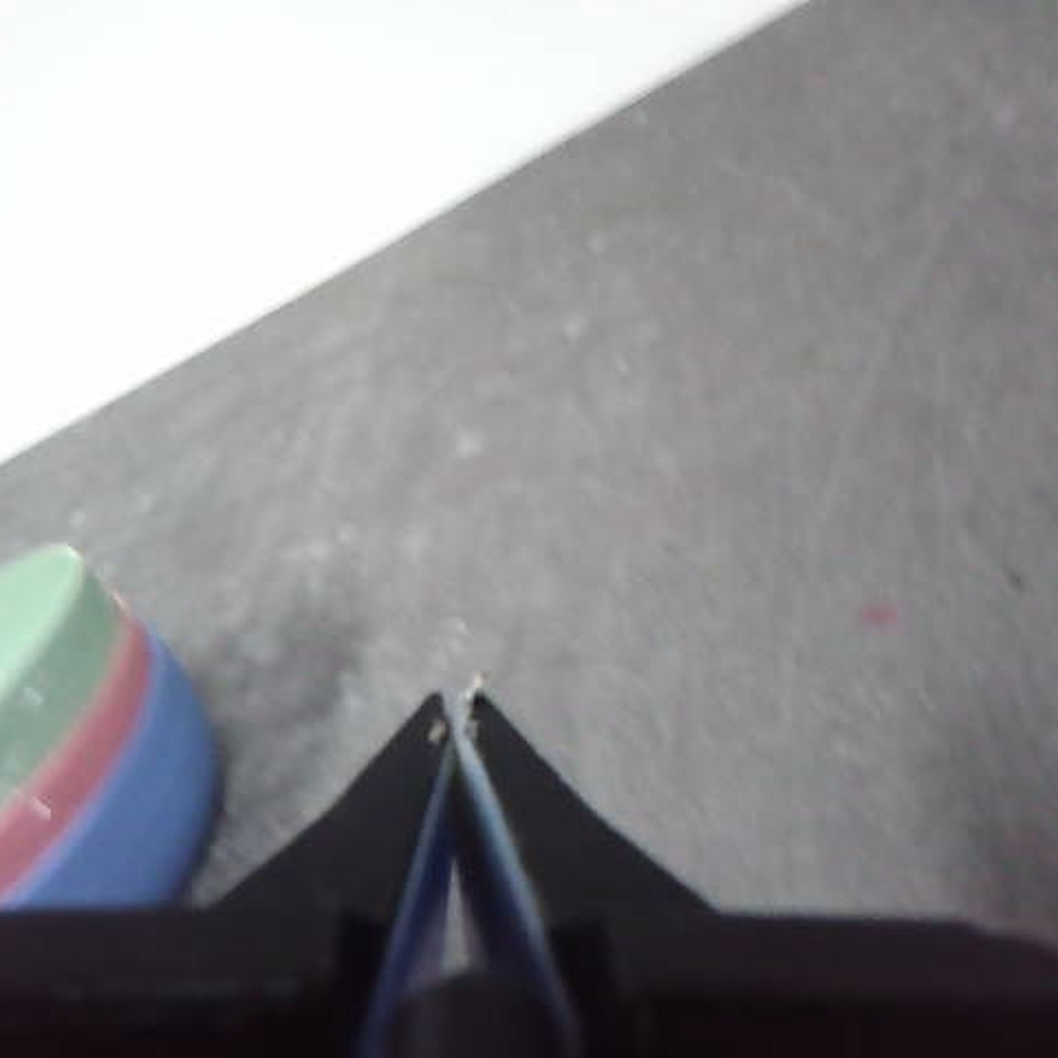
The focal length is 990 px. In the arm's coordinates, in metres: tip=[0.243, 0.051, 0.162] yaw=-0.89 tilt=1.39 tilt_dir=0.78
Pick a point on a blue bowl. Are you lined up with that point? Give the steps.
Blue bowl: at (133, 847)
Going straight down, the gripper lands: below the image
Offset right in the image ~ -0.181 m
Offset up in the image ~ 0.122 m
Image right, in the arm's axes = (cos(yaw), sin(yaw)) = (cos(-0.89), sin(-0.89)) = (0.629, -0.777)
Image up, in the arm's axes = (-sin(yaw), cos(yaw)) = (0.777, 0.629)
Move = offset right * image right + offset up * image up = -0.181 * (0.629, -0.777) + 0.122 * (0.777, 0.629) = (-0.019, 0.217) m
Goal = tip + move = (0.243, 0.051) + (-0.019, 0.217) = (0.224, 0.268) m
Length of the move = sqrt((-0.019)**2 + 0.217**2) = 0.218 m
Lined up (within 0.02 m)? 0.218 >= 0.02, so no
